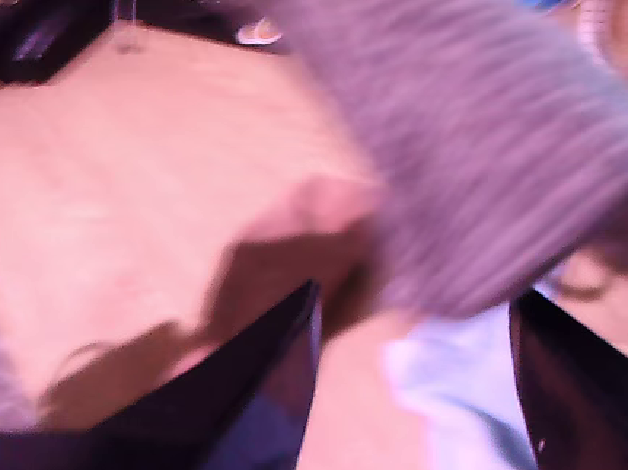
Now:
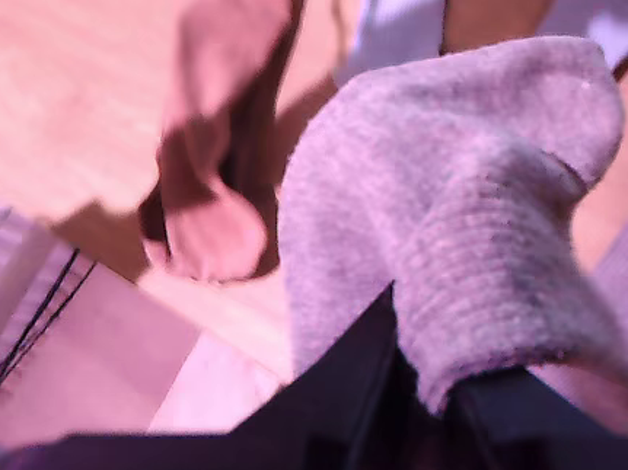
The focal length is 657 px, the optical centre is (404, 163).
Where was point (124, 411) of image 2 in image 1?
out of view
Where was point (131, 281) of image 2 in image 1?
out of view
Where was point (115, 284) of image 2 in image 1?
hidden
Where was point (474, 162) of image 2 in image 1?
moved
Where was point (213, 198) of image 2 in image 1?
out of view
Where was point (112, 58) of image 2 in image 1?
[178, 244]
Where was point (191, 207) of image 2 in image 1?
out of view
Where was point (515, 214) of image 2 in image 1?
moved
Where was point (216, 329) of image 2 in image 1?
out of view
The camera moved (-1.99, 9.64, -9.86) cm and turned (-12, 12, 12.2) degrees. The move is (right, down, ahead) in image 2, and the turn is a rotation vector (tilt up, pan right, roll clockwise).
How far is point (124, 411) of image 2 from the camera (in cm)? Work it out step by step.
In image 1: out of view, so can't triangulate
Depth by eye ≈ 134.1 cm
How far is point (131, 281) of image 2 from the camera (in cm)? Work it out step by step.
In image 1: out of view, so can't triangulate
Depth by eye ≈ 47.6 cm
